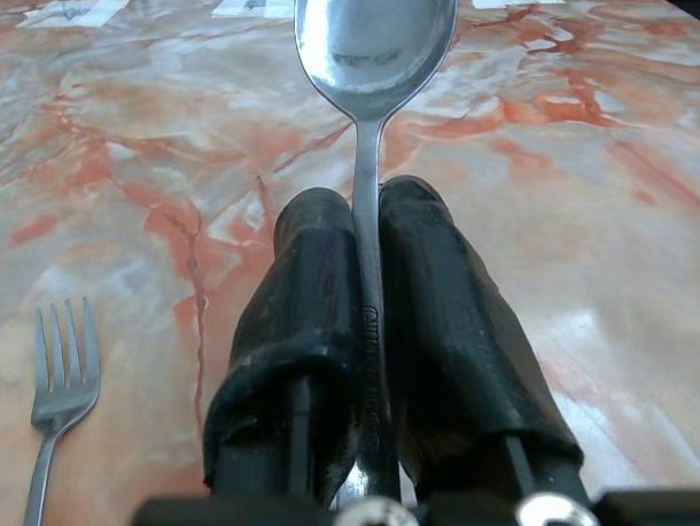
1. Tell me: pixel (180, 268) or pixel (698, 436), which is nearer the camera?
It's pixel (698, 436).
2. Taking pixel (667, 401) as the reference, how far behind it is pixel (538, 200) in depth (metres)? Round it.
Estimated 0.09 meters.
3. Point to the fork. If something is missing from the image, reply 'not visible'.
(56, 379)
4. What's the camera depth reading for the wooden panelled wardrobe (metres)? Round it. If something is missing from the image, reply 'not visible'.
not visible
